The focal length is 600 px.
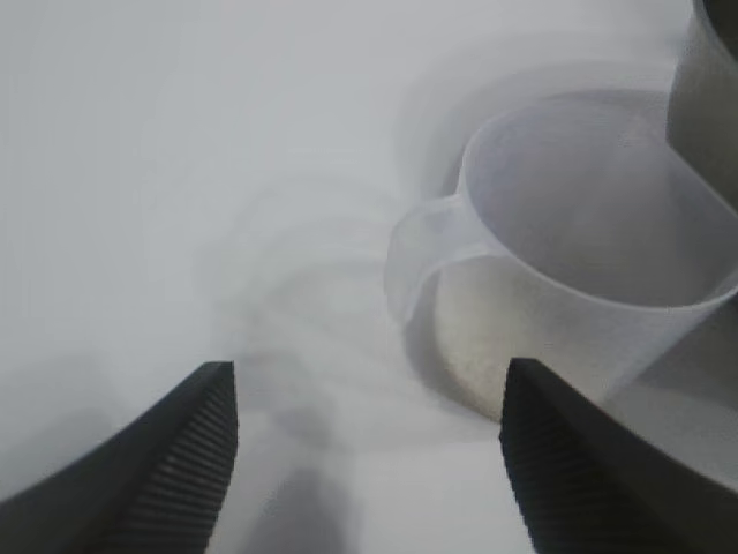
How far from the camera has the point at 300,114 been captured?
0.266 m

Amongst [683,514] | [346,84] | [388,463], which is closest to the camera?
[683,514]

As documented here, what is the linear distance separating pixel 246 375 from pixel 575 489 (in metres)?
0.117

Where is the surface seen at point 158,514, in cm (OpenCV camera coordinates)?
(-2.9, 3.4, 8.3)

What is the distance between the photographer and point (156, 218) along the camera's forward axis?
22.3 cm

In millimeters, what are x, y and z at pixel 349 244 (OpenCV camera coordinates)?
(-9, -8, 223)

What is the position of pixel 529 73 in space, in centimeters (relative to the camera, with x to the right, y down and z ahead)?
(7.8, -9.6, 30.0)

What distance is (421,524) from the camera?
0.157 metres

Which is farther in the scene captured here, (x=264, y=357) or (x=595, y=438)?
(x=264, y=357)

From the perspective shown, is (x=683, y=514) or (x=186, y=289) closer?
(x=683, y=514)

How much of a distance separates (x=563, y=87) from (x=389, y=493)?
0.719 feet

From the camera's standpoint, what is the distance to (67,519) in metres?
0.069

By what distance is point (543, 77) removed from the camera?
0.979 ft

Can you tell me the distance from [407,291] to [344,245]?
0.102 feet

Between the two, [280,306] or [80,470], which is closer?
[80,470]

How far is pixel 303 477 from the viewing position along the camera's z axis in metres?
0.164

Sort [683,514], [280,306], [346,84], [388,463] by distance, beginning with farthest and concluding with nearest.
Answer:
[346,84], [280,306], [388,463], [683,514]

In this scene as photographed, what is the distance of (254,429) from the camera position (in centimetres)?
17.2

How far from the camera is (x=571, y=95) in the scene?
0.292 meters

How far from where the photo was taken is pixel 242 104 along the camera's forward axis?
26.6 centimetres

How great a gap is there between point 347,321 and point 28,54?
20.3cm

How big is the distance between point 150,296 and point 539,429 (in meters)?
0.144

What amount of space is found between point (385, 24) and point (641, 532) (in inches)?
11.65
